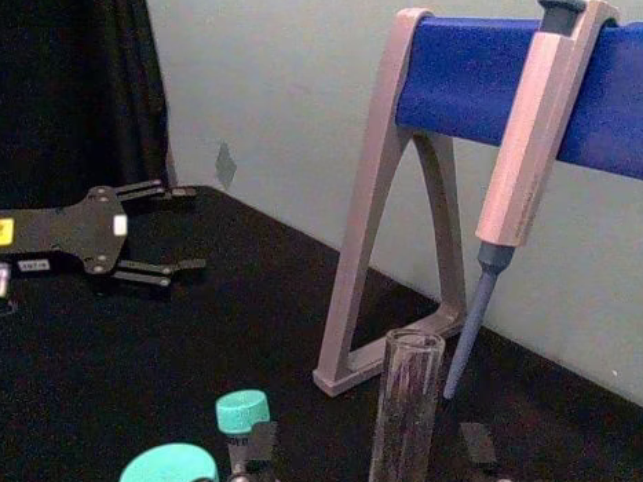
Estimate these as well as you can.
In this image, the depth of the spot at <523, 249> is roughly 45 centimeters.
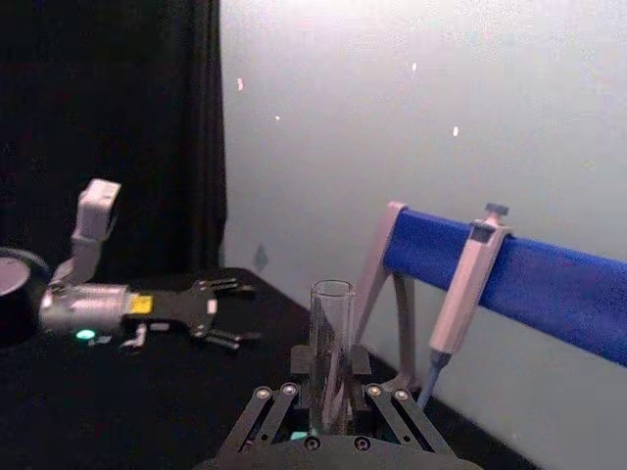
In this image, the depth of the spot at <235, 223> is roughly 104 centimeters.
